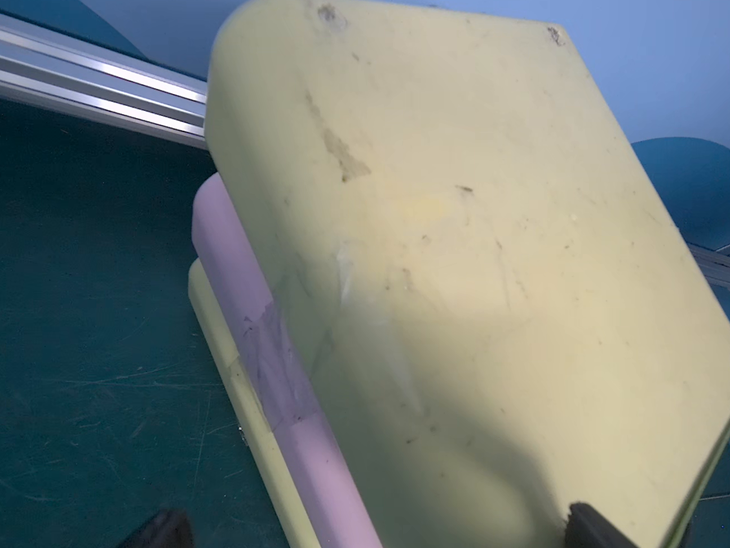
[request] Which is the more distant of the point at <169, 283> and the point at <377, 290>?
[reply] point at <169, 283>
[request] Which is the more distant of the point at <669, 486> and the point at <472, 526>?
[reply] point at <669, 486>
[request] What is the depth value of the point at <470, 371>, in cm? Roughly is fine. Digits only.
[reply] 10
